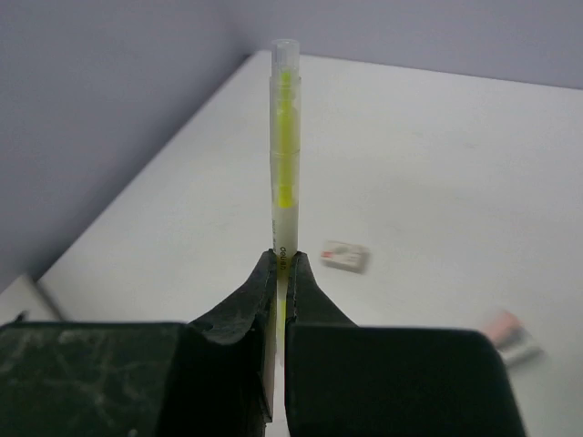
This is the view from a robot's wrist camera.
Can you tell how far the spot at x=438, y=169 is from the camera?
Roughly 51.1 centimeters.

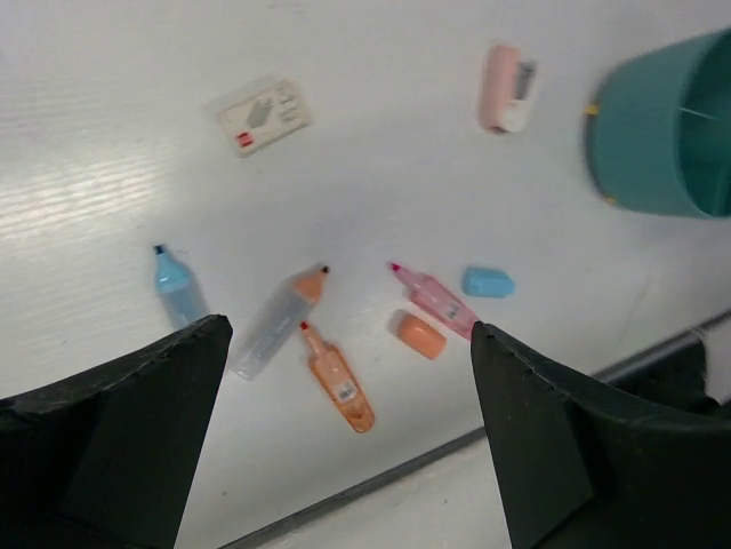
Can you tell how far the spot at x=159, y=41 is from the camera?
Roughly 28.1 centimeters.

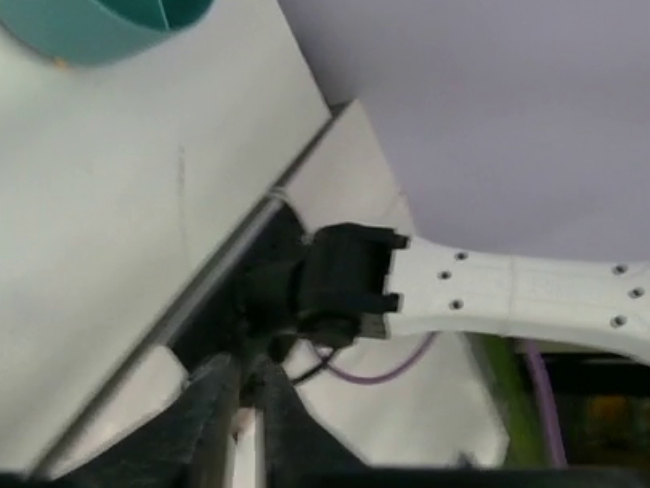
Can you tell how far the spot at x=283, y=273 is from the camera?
Roughly 51.0 centimeters.

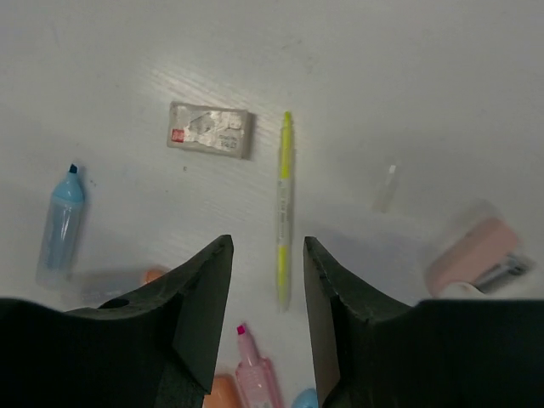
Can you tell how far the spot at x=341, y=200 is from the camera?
Roughly 23.3 centimeters.

